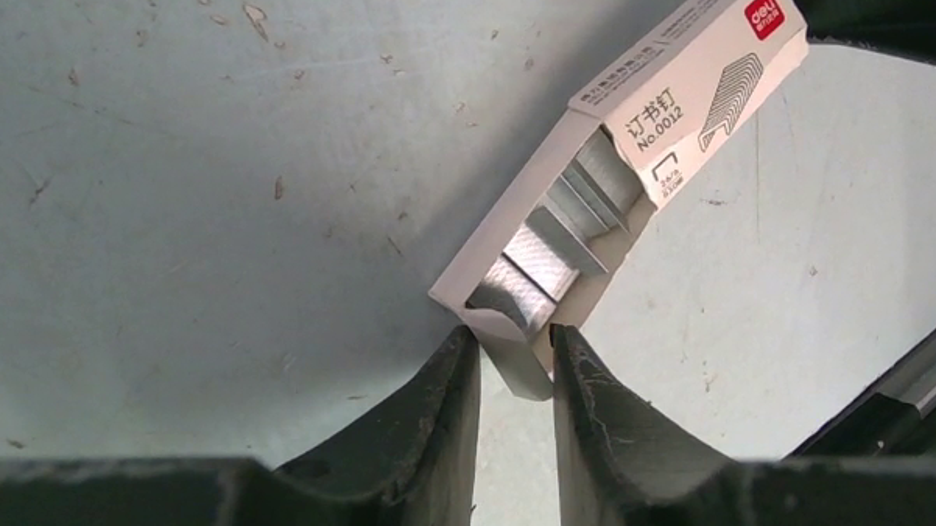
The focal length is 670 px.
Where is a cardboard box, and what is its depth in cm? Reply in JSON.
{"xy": [651, 117], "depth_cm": 14.3}
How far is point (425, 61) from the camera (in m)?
0.131
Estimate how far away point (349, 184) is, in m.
0.128
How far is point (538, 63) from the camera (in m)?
0.146
